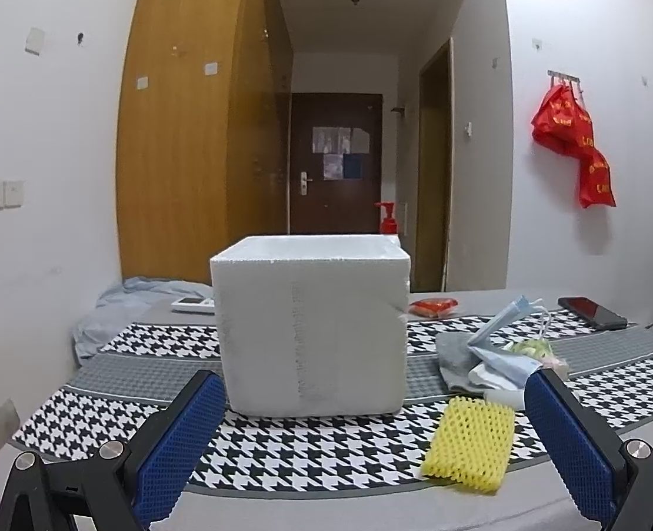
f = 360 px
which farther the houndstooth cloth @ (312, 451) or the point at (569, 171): the point at (569, 171)
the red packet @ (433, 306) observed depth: 0.608 metres
